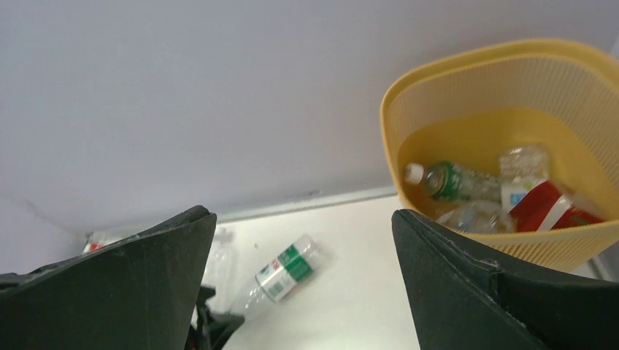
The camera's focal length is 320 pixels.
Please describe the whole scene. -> Two dark gripper fingers reach in from the bottom of the view over a white surface beside a pale wall. A clear bottle with a green and white label lies on the surface, with other items partly hidden near the left finger. On the right is a yellowish bin containing bottles and a red and white item.
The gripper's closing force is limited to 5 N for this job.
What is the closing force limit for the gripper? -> 5 N
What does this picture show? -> A gripper with two dark fingers is over a white surface, with a clear bottle lying between them and a yellowish bin of bottles and other items to the right.
depth from camera for point <458, 161>
Answer in centimetres. -> 51.4 centimeters
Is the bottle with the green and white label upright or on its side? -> On its side
